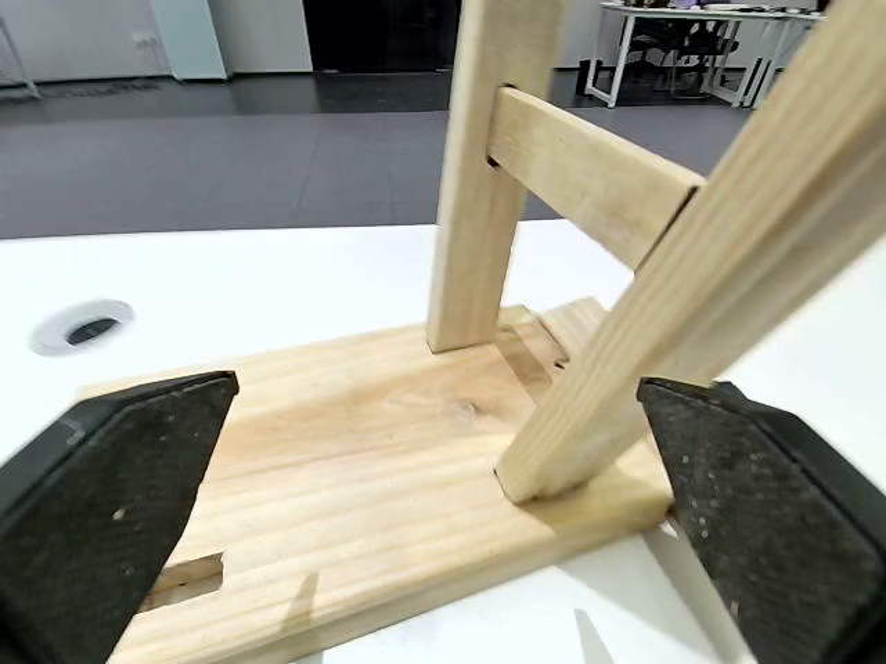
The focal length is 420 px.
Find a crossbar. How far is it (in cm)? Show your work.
Pixel: (589, 166)
Edges: (549, 204), (607, 130)
Size in pixels = sqrt((607 - 549)**2 + (204 - 130)**2) = 94 px
Physical size ~ 2.9 cm
Distance = focal length * physical size / size in pixels = 420 * 2.9 / 94 = 13.0 cm
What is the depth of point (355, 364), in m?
0.237
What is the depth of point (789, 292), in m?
0.088
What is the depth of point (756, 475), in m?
0.064
